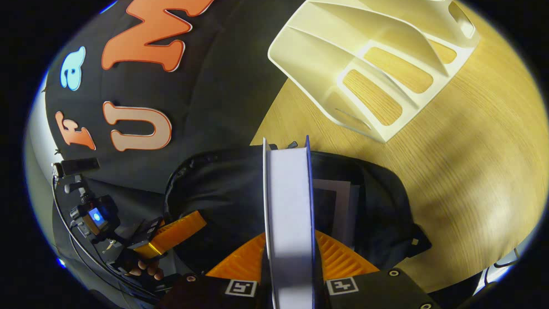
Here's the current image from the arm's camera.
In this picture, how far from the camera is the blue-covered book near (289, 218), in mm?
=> 114 millimetres.
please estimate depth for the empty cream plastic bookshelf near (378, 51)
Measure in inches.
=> 10.1 inches.
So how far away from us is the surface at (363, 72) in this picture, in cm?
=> 29.3 centimetres.
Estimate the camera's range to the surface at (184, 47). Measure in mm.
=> 366 millimetres.
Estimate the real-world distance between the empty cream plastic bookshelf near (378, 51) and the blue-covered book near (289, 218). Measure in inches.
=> 14.8 inches.
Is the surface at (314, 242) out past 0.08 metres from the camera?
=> Yes.
